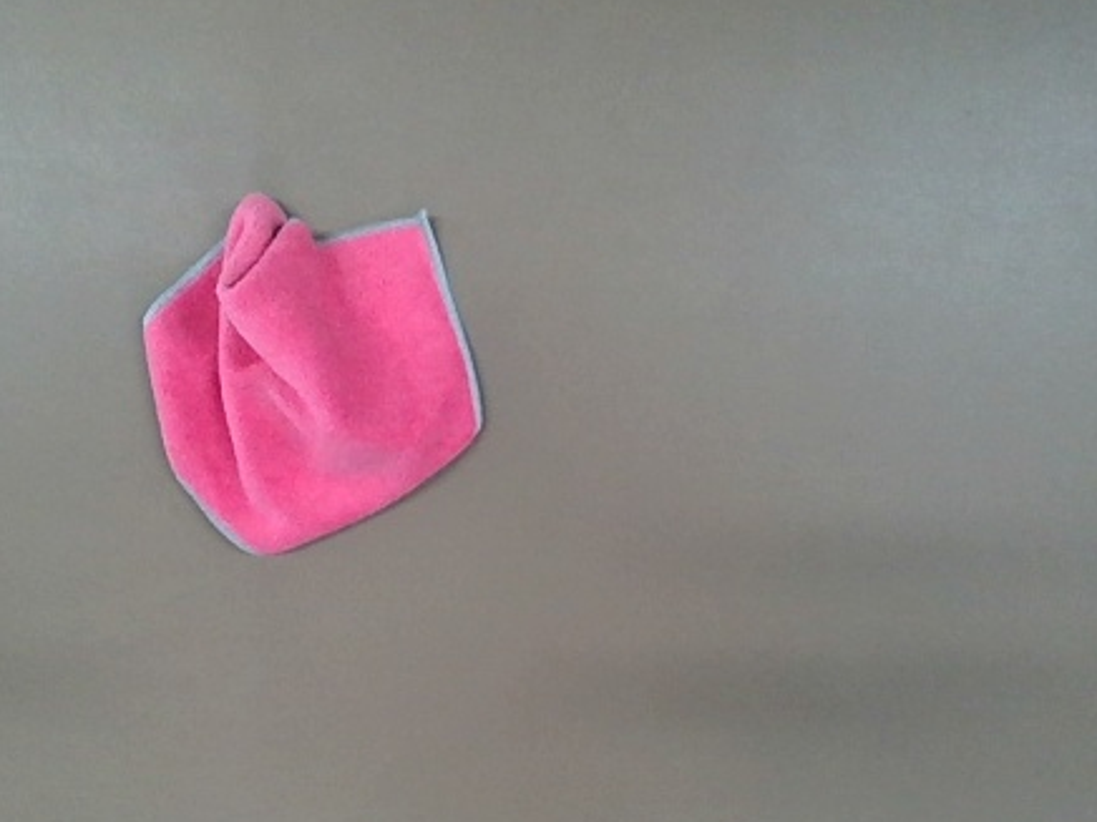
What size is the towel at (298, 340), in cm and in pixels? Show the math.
Actual size ≈ 18.7 cm
Endpoints: (254, 194), (354, 521)
Size in pixels = √((354 − 254)² + (521 − 194)²) = 342 px
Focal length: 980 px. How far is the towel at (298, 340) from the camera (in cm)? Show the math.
Distance from the camera = focal length × actual size / size in pixels = 980 × 18.7 / 342 = 53.6 cm
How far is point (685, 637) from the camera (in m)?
0.59
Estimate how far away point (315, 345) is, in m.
0.50
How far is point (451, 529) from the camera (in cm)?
57.8
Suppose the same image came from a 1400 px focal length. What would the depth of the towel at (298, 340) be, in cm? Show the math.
Distance from the camera = focal length × actual size / size in pixels = 1400 × 18.7 / 342 = 76.5 cm
